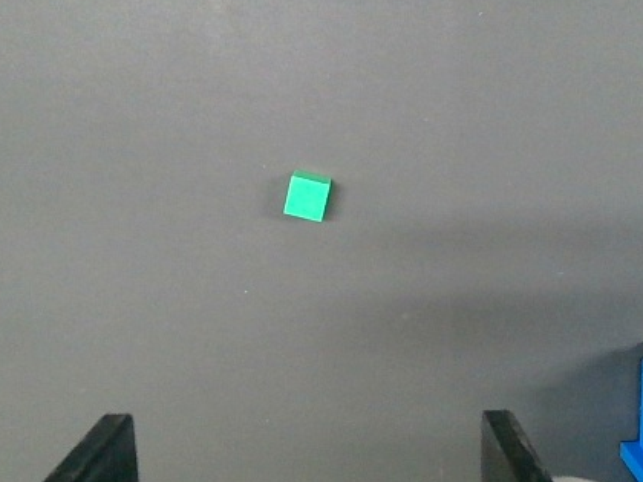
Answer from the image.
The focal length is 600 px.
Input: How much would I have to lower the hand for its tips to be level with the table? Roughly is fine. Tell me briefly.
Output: The fingertips are 41 centimetres off the table.
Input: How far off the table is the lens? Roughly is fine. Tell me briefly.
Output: The lens's height over the table is 56 centimetres.
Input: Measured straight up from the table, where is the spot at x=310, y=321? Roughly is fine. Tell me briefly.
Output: Relative to the table, the height of the spot at x=310, y=321 is 0 centimetres.
